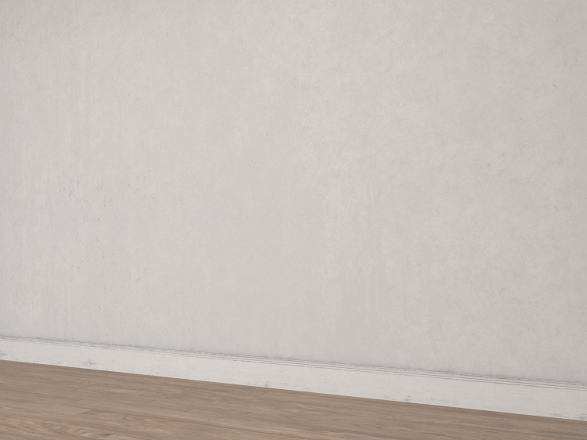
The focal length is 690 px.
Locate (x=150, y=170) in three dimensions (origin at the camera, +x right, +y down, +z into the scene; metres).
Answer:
(-0.74, -0.26, 3.64)

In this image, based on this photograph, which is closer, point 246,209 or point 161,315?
point 246,209

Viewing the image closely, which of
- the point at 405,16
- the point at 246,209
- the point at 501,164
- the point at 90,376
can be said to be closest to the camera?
the point at 501,164

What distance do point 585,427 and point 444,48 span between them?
1.59 m

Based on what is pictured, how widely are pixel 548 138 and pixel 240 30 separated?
155cm

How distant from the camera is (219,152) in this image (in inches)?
135

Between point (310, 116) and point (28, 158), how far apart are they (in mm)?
1843

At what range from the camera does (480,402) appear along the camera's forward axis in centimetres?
276

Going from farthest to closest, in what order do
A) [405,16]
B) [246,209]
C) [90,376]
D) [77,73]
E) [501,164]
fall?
[77,73]
[90,376]
[246,209]
[405,16]
[501,164]

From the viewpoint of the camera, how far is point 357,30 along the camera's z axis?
3.08 meters

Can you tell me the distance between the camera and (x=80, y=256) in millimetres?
3876

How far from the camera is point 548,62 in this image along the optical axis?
268cm

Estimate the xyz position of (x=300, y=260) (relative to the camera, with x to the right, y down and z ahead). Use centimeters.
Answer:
(3, 19, 320)

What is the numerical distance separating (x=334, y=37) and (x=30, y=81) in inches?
76.7

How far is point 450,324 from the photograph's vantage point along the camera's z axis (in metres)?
2.85

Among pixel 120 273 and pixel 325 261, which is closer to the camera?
pixel 325 261

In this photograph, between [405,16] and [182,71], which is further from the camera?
[182,71]

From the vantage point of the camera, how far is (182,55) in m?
3.55

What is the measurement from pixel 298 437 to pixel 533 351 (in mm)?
993

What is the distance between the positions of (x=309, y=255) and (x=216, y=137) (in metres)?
0.77

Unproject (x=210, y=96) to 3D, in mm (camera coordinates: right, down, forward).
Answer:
(-409, -610, 3466)

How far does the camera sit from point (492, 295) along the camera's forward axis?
2.77 m

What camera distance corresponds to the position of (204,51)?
11.4 ft
